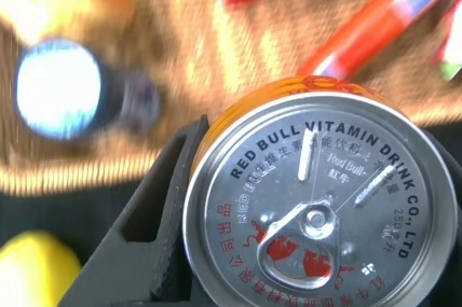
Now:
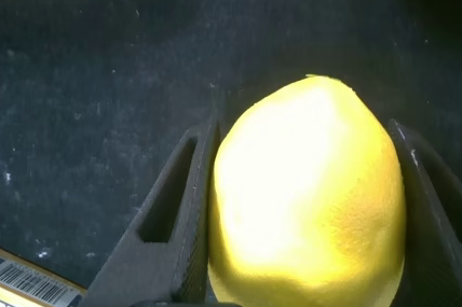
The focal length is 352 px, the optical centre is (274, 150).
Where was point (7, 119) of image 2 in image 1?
out of view
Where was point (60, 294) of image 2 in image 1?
out of view
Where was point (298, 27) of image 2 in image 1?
[44, 210]
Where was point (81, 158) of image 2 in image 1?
out of view
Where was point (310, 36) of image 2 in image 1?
[51, 213]
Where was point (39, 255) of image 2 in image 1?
out of view
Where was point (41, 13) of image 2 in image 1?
out of view
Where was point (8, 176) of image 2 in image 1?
out of view
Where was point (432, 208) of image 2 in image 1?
on the gripper
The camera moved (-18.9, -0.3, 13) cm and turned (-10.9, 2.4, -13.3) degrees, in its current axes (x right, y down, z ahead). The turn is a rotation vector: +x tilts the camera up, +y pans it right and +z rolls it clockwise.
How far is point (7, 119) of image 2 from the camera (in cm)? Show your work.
Same point in image 1: out of view, so can't triangulate
Depth ≈ 12.8 cm
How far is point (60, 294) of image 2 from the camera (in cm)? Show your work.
Same point in image 1: out of view, so can't triangulate
Depth ≈ 13.8 cm
